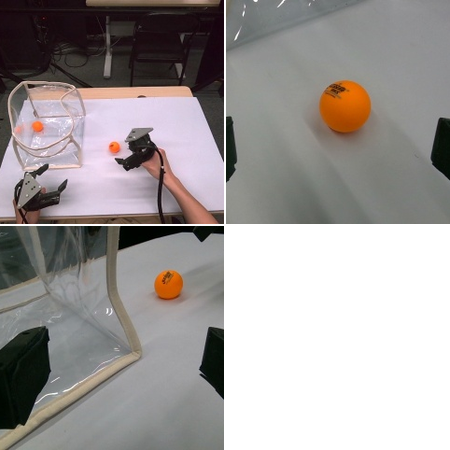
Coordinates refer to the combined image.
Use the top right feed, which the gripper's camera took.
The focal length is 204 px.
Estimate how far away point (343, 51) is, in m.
0.214
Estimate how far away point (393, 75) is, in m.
0.202
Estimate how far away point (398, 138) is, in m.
0.168
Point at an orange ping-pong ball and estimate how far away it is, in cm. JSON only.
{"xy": [345, 106], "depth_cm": 14.0}
